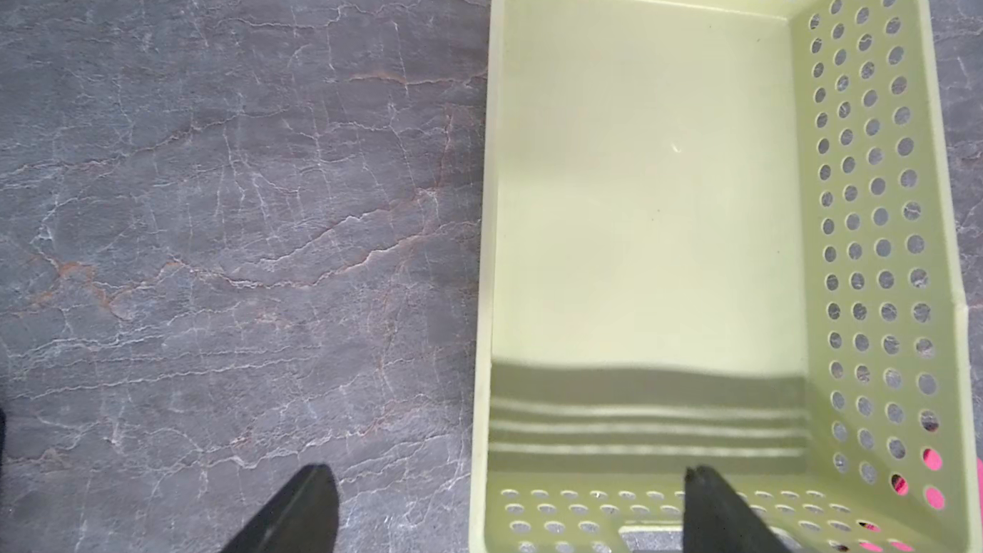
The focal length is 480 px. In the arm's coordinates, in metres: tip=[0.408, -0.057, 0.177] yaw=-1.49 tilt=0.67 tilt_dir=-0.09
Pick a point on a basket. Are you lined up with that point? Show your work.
Basket: at (722, 313)
Where the gripper would land if it went straight down: (471, 418)
Offset right in the image: about 0.151 m
Offset up in the image: about 0.037 m
Image right, in the arm's axes = (cos(yaw), sin(yaw)) = (cos(-1.49), sin(-1.49)) = (0.081, -0.997)
Image up, in the arm's axes = (-sin(yaw), cos(yaw)) = (0.997, 0.081)
Move = offset right * image right + offset up * image up = 0.151 * (0.081, -0.997) + 0.037 * (0.997, 0.081) = (0.049, -0.148) m
Goal = tip + move = (0.408, -0.057) + (0.049, -0.148) = (0.457, -0.205) m
Distance to move = sqrt(0.049^2 + (-0.148)^2) = 0.156 m
Lined up (within 0.02 m)? 0.156 >= 0.02, so no
